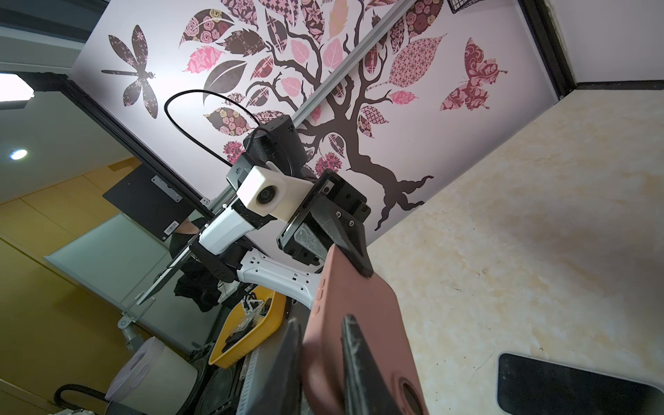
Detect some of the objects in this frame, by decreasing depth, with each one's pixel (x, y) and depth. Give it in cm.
white bucket: [156, 380], 108.9 cm
yellow plastic tray: [268, 324], 76.9 cm

